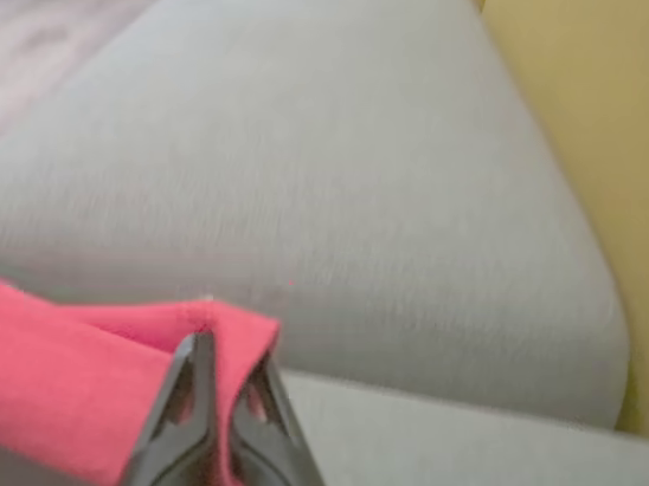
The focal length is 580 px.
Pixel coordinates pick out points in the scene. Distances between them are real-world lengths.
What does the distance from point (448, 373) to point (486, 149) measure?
0.257m

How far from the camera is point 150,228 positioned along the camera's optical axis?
0.414 metres

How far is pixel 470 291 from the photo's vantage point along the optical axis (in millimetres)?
425

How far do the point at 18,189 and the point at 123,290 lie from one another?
123 mm

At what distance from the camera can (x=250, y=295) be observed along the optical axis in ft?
1.316

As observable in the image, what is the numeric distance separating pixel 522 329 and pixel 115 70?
1.549ft

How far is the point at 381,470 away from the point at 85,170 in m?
0.326

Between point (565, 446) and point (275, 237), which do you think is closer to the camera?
point (565, 446)

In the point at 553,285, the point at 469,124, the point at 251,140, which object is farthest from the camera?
the point at 469,124

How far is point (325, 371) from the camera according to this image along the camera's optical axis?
1.336 feet

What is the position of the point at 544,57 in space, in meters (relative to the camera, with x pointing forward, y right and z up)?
(0.862, 0.284, 0.243)

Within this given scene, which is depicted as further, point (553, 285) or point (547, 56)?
point (547, 56)

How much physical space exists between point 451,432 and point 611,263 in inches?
12.40

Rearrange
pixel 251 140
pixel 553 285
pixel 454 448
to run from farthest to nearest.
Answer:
1. pixel 251 140
2. pixel 553 285
3. pixel 454 448

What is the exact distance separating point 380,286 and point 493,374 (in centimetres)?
9.6

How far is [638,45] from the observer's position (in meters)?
0.615

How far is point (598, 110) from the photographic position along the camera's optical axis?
657 millimetres

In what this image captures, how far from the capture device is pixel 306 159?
0.498m

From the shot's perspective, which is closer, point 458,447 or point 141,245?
point 458,447

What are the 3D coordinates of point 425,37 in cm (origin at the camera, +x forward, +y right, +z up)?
(85.6, 13.1, 27.6)

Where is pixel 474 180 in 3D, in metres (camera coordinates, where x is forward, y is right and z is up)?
(0.529, 0.123, 0.051)

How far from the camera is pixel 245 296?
0.399m

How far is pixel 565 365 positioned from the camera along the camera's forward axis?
1.400ft
